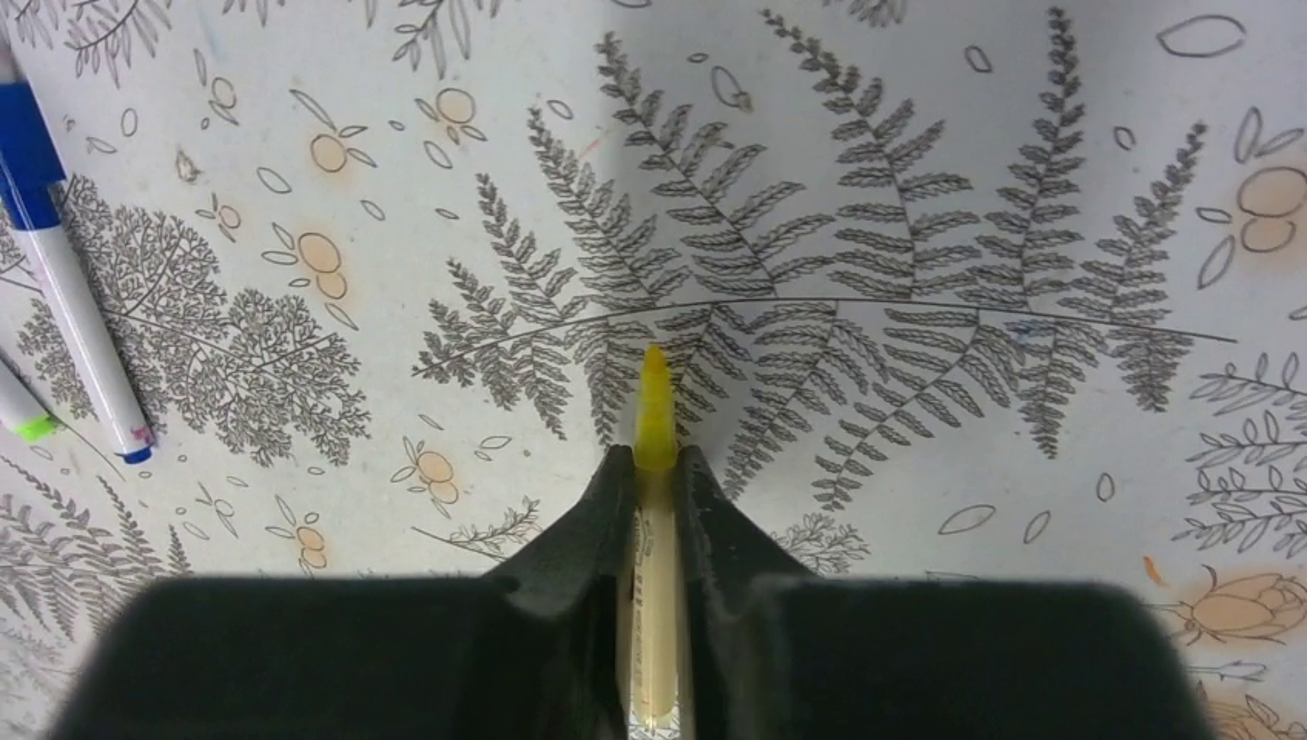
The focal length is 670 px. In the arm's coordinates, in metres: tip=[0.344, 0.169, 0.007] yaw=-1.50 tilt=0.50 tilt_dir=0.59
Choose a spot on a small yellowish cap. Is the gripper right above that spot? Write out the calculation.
Small yellowish cap: pixel (655, 417)
Where the gripper would land: (656, 459)
Error right in the image ≈ 0.001 m
Error up in the image ≈ 0.014 m
Image right, in the arm's axes = (cos(yaw), sin(yaw)) = (cos(-1.50), sin(-1.50)) = (0.071, -0.997)
Image up, in the arm's axes = (-sin(yaw), cos(yaw)) = (0.997, 0.071)
Move = error right × image right + error up × image up = 0.001 × (0.071, -0.997) + 0.014 × (0.997, 0.071) = (0.014, 0.000) m
New position = tip + move = (0.344, 0.169) + (0.014, 0.000) = (0.358, 0.169) m
Length of the move = √(0.014² + 0.000²) = 0.014 m
Lined up (within 0.02 m)? 0.014 < 0.02, so yes
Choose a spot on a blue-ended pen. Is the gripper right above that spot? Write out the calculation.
Blue-ended pen: pixel (83, 332)
Where the gripper would land: (656, 459)
Error right in the image ≈ -0.158 m
Error up in the image ≈ 0.017 m
Image right, in the arm's axes = (cos(yaw), sin(yaw)) = (cos(-1.50), sin(-1.50)) = (0.071, -0.997)
Image up, in the arm's axes = (-sin(yaw), cos(yaw)) = (0.997, 0.071)
Move = error right × image right + error up × image up = -0.158 × (0.071, -0.997) + 0.017 × (0.997, 0.071) = (0.006, 0.159) m
New position = tip + move = (0.344, 0.169) + (0.006, 0.159) = (0.350, 0.328) m
Length of the move = √(0.006² + 0.159²) = 0.159 m
Lined up (within 0.02 m)? 0.159 ≥ 0.02, so no
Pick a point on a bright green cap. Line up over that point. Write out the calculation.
Bright green cap: pixel (34, 430)
Where the gripper would land: (656, 459)
Error right in the image ≈ -0.202 m
Error up in the image ≈ -0.021 m (as if seen from straight overhead; perspective puts the point's pixel above the landing spot)
Image right, in the arm's axes = (cos(yaw), sin(yaw)) = (cos(-1.50), sin(-1.50)) = (0.071, -0.997)
Image up, in the arm's axes = (-sin(yaw), cos(yaw)) = (0.997, 0.071)
Move = error right × image right + error up × image up = -0.202 × (0.071, -0.997) + (-0.021) × (0.997, 0.071) = (-0.035, 0.200) m
New position = tip + move = (0.344, 0.169) + (-0.035, 0.200) = (0.309, 0.369) m
Length of the move = √((-0.035)² + 0.200²) = 0.203 m
Lined up already (within 0.02 m)? 0.203 ≥ 0.02, so no
